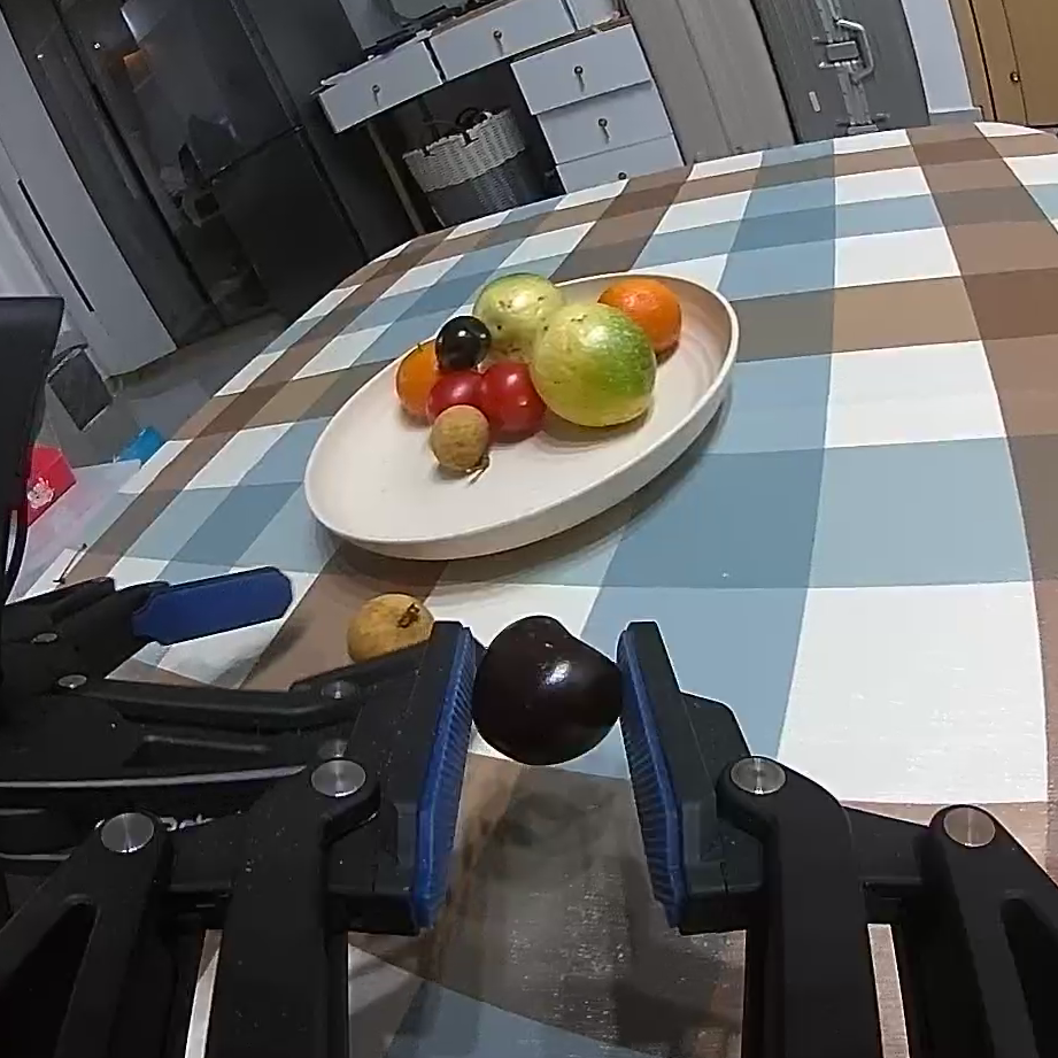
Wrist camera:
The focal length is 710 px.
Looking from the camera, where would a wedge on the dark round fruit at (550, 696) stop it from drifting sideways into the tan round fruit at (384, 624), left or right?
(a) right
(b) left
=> b
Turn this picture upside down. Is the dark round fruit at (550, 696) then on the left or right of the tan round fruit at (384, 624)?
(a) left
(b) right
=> a
